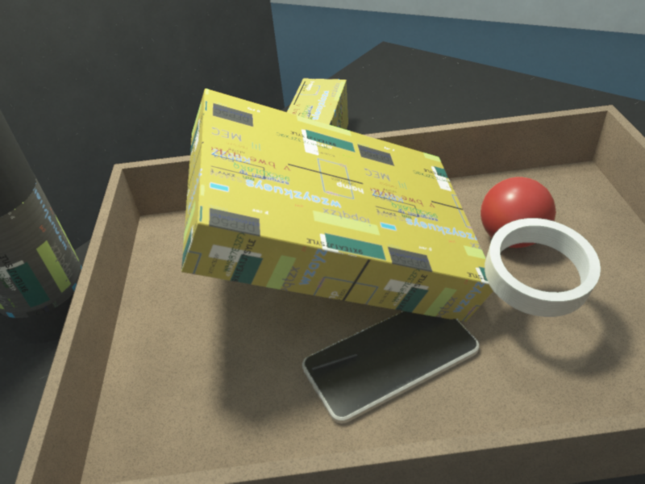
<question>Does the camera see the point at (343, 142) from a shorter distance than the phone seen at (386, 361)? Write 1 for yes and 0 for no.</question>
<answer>0</answer>
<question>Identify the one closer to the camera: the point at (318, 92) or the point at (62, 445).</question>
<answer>the point at (62, 445)</answer>
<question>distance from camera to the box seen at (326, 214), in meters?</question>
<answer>0.477 meters</answer>
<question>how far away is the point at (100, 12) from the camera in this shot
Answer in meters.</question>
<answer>0.878 meters</answer>
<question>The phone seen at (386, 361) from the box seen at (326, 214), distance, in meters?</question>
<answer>0.144 meters</answer>
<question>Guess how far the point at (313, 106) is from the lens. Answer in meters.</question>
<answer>0.730 meters</answer>
